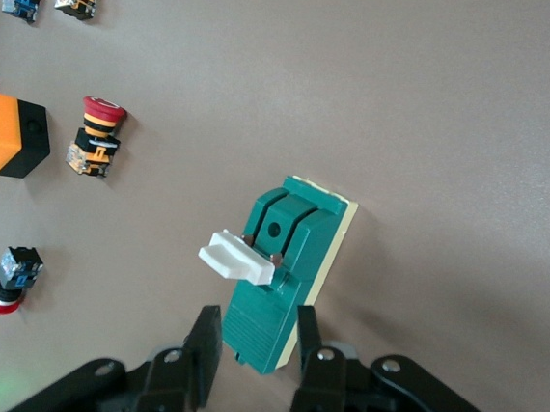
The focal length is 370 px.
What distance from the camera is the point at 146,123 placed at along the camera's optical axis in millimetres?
363

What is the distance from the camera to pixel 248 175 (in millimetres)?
286

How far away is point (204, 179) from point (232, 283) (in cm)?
8.9

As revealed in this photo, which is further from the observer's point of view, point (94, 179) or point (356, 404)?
point (94, 179)

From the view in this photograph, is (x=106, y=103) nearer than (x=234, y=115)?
No

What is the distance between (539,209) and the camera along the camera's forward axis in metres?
0.182

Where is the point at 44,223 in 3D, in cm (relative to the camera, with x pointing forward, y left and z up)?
(45.6, 28.0, -2.1)

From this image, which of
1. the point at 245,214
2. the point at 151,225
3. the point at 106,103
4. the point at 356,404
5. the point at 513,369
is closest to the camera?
the point at 356,404

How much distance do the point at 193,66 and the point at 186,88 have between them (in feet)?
0.067

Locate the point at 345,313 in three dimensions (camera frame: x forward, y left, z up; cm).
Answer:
(23.4, -4.4, -6.7)

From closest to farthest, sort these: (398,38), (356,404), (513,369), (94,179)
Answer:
(356,404) → (513,369) → (398,38) → (94,179)

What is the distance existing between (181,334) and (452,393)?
254 mm

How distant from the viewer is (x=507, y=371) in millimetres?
185

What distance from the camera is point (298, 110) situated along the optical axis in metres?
0.266

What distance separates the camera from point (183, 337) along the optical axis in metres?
0.311

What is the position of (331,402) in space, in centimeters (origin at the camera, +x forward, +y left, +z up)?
(9.0, -1.4, -4.7)

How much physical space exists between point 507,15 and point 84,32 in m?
0.446

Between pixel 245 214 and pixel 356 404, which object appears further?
pixel 245 214

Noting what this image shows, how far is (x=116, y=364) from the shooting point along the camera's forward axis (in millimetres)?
116

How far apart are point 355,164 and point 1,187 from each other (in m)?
0.534

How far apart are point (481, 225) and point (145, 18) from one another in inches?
14.39

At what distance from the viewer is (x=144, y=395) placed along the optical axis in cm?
9.5

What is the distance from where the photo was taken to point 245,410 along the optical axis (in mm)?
272
